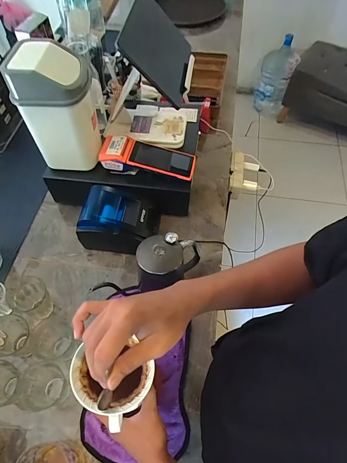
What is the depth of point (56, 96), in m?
0.528
